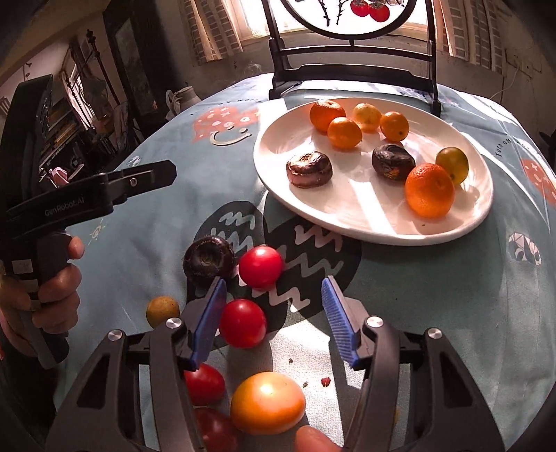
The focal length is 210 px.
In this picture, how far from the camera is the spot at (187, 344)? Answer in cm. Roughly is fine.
7 centimeters

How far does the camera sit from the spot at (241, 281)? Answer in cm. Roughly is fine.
16 centimeters

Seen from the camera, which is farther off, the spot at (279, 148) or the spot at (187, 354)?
the spot at (279, 148)

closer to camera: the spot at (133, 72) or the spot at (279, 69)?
the spot at (279, 69)

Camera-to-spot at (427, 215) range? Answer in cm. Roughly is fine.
13 centimeters

